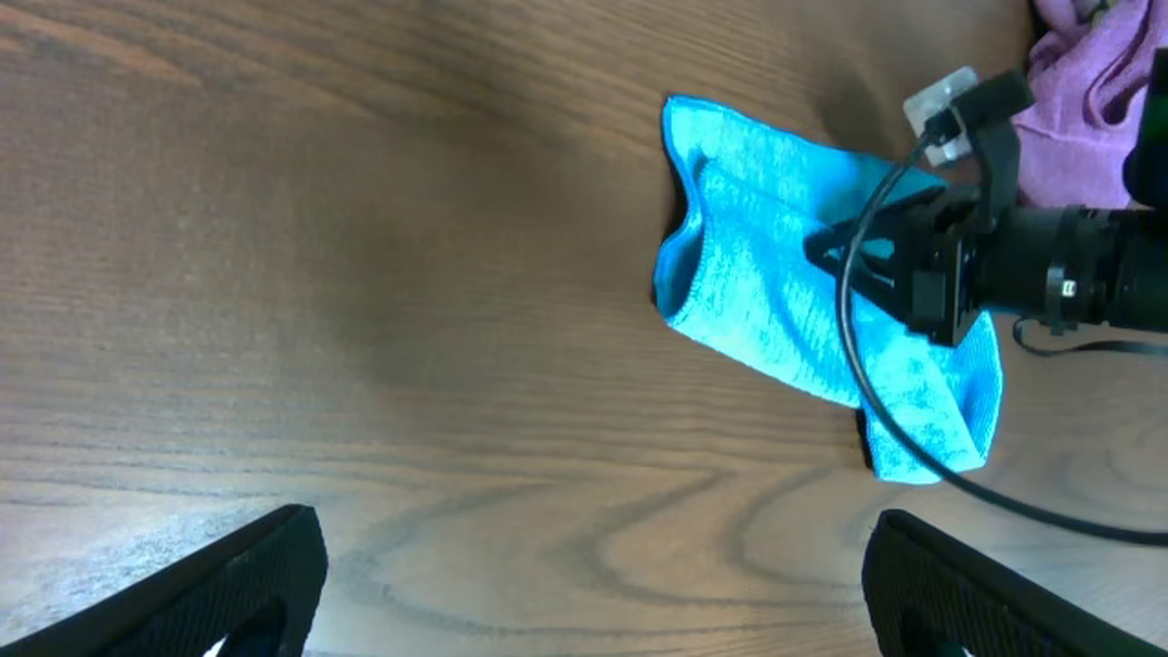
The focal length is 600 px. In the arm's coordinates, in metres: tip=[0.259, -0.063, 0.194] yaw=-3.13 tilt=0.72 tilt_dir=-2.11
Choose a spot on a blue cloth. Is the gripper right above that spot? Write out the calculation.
Blue cloth: at (772, 183)
Going straight down, the gripper lands at: (402, 454)
Error right in the picture ≈ 0.223 m
Error up in the picture ≈ 0.170 m
Picture right, in the arm's axes = (cos(yaw), sin(yaw)) = (cos(-3.13), sin(-3.13)) = (-1.000, -0.012)
Picture up, in the arm's axes = (-sin(yaw), cos(yaw)) = (0.012, -1.000)
Move = error right · picture right + error up · picture up = 0.223 · (-1.000, -0.012) + 0.170 · (0.012, -1.000) = (-0.221, -0.173) m
Goal = tip + move = (0.259, -0.063) + (-0.221, -0.173) = (0.038, -0.236) m
Length of the move = √((-0.221)² + (-0.173)²) = 0.281 m
Lined up (within 0.02 m)? 0.281 ≥ 0.02, so no
